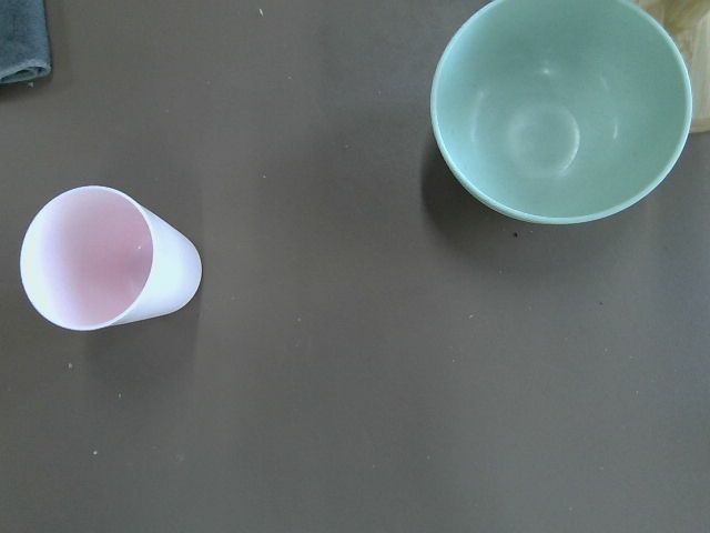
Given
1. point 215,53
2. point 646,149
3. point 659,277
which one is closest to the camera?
point 646,149

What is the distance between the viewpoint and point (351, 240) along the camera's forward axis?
336mm

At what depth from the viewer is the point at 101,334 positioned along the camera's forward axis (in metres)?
0.351

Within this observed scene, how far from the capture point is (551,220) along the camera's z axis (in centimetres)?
26.9

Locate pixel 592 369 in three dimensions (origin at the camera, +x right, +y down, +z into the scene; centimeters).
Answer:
(14.2, 6.3, 30.9)

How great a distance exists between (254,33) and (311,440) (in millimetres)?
279

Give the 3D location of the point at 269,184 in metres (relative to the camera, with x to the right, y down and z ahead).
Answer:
(-0.059, -0.054, 0.347)

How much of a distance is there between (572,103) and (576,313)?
130mm

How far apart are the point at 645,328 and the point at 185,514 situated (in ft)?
1.015

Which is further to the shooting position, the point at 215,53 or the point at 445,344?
the point at 215,53

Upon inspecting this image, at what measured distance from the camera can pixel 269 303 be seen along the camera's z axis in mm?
338

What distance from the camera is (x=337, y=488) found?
320 millimetres

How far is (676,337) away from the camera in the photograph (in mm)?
305

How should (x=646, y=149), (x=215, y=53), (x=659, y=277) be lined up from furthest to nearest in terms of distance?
(x=215, y=53)
(x=659, y=277)
(x=646, y=149)

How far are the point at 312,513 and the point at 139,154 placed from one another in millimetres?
268

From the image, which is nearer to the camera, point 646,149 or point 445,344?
point 646,149

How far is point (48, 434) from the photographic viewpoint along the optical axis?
1.140 feet

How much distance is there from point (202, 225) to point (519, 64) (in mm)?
231

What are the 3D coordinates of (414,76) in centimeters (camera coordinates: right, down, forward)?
(3.9, -12.6, 34.2)

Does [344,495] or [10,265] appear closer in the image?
[344,495]

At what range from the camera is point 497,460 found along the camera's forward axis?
1.017ft

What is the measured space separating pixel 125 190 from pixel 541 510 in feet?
1.119

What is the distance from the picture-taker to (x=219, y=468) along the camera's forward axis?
13.01 inches
